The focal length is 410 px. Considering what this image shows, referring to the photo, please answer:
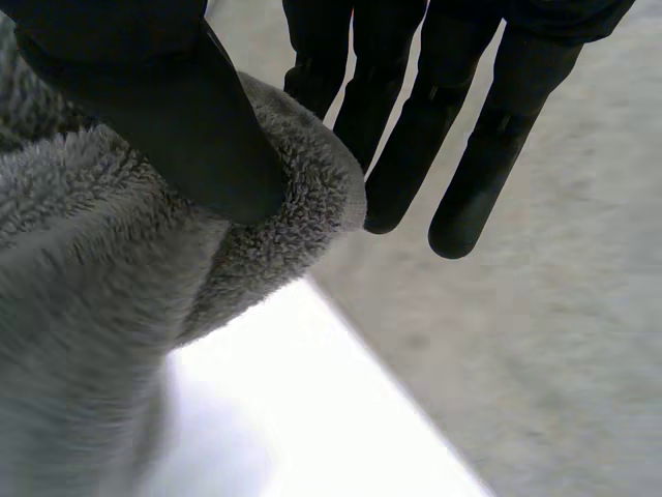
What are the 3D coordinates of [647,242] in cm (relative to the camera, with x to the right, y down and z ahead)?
(42.3, -0.3, 53.4)

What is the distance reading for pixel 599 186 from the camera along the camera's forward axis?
0.56 m

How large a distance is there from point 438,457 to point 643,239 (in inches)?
15.94

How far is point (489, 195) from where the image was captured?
0.13 metres

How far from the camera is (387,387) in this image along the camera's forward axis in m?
0.62

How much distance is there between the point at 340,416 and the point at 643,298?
427mm

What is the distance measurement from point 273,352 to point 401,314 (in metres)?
0.27

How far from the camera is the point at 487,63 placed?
627 mm

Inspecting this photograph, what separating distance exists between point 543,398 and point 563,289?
158mm

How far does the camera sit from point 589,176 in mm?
565

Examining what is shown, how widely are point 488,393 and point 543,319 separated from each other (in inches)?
5.42

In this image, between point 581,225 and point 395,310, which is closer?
point 581,225

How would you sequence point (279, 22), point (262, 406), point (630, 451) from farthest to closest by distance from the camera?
point (279, 22)
point (630, 451)
point (262, 406)

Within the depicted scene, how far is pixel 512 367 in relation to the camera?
1.955ft

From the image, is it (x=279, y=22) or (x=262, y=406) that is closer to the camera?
(x=262, y=406)

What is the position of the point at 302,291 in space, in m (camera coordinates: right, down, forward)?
(-0.041, 0.076, 0.675)

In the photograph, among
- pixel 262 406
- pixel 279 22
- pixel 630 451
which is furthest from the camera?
pixel 279 22

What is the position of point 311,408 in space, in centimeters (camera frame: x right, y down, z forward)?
(-1.7, 17.9, 44.6)

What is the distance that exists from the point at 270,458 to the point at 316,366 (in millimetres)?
172

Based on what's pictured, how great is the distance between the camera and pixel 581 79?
0.57m

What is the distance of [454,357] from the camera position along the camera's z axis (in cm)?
63.1

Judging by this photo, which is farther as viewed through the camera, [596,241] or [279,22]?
[279,22]

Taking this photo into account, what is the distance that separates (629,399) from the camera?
535mm
